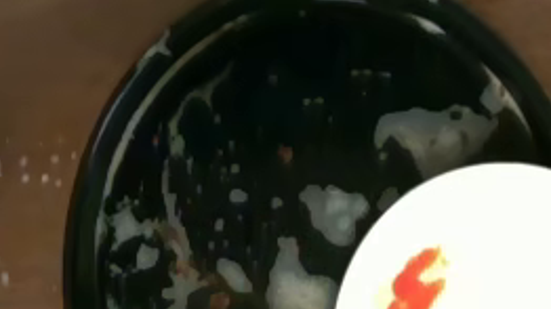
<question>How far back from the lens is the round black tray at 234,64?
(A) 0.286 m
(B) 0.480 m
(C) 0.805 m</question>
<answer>(B) 0.480 m</answer>
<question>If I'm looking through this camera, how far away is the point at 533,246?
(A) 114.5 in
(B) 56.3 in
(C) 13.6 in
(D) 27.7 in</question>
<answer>(C) 13.6 in</answer>
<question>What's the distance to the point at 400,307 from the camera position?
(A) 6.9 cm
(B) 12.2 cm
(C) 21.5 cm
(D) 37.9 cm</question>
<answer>(D) 37.9 cm</answer>
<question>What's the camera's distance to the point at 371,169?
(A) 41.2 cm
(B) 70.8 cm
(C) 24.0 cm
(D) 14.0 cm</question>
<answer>(A) 41.2 cm</answer>
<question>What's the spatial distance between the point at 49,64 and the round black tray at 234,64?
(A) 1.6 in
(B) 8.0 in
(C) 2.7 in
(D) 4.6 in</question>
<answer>(B) 8.0 in</answer>
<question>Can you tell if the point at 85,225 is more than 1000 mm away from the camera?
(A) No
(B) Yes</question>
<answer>(A) No</answer>
